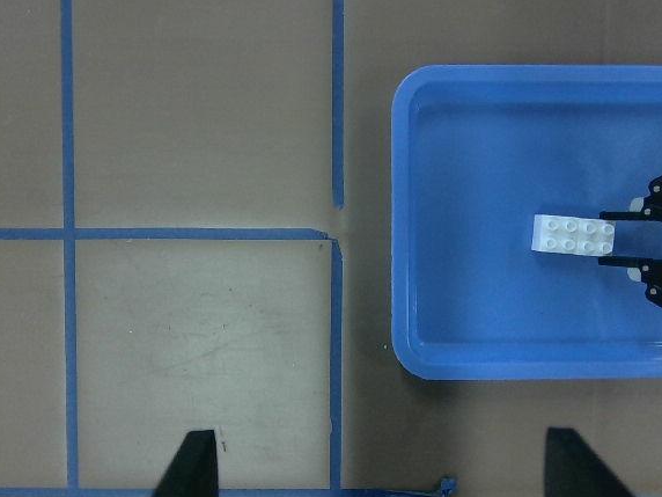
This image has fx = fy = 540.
Q: Measure the straight-line distance from the surface at <499, 363> to the surface at <251, 7>. Give it in m.
A: Roughly 0.378 m.
Q: Give an estimate of the distance between the surface at <478, 275> and the surface at <50, 454>. Give it in m.
A: That's roughly 0.424 m.
Q: Depth to the surface at <254, 5>, please. Give it in m.
A: 0.472 m from the camera.
